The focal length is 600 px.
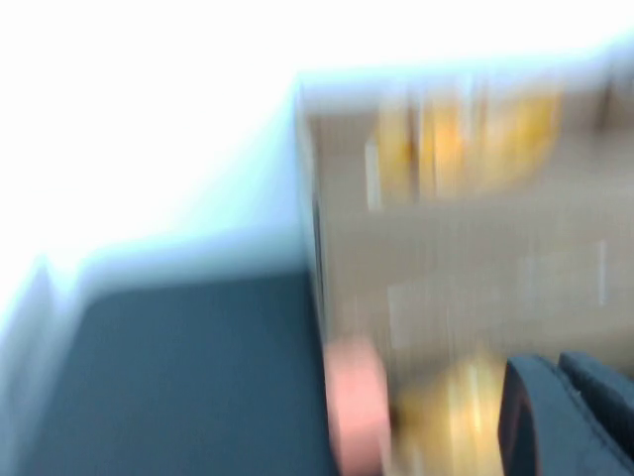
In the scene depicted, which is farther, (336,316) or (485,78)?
(485,78)

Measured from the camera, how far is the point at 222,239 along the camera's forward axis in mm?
636

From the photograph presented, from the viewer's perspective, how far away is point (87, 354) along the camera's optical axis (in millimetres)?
568

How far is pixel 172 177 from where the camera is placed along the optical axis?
1.973ft

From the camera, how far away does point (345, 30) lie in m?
0.55

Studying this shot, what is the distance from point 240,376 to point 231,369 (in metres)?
0.01

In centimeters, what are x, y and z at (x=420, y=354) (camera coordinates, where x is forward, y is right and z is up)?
(44.5, 8.0, -8.0)

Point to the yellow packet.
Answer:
(451, 416)

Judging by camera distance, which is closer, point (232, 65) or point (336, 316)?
point (336, 316)

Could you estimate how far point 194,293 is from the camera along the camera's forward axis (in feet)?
2.14

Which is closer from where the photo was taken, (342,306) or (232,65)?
(342,306)

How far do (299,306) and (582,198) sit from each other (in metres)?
0.30

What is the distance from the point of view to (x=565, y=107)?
23.66 inches

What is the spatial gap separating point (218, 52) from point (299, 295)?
0.836ft

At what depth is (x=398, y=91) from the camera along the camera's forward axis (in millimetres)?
581

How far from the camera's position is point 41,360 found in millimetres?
568

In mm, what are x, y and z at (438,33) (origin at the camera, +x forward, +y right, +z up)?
(561, 117, 199)

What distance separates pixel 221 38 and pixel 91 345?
315 millimetres
